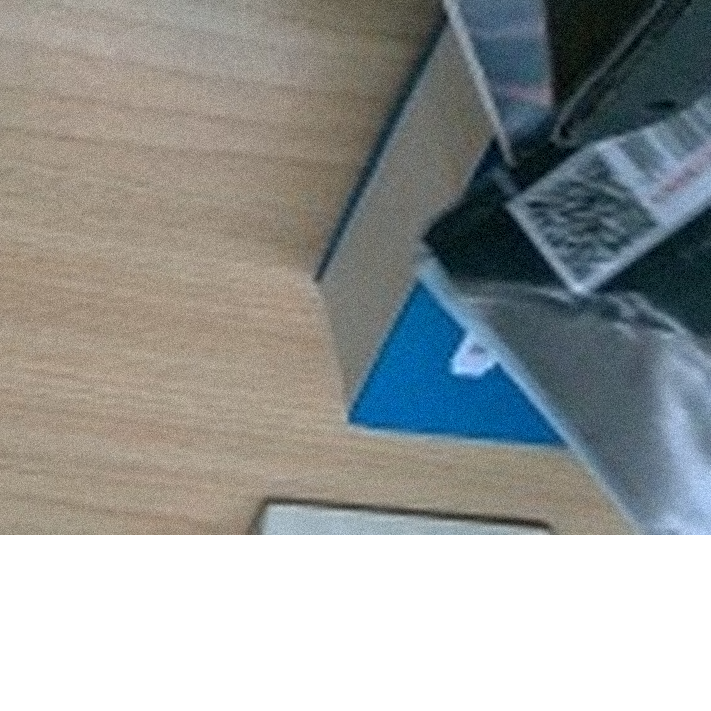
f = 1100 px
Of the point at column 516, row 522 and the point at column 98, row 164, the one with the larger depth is the point at column 516, row 522.
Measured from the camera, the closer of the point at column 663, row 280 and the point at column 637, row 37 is the point at column 637, row 37.
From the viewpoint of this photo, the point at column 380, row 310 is 0.186 meters away.
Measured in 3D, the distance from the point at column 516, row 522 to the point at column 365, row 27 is 0.149 meters.
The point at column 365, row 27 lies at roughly 0.189 meters from the camera.
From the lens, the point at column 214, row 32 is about 0.182 meters away.
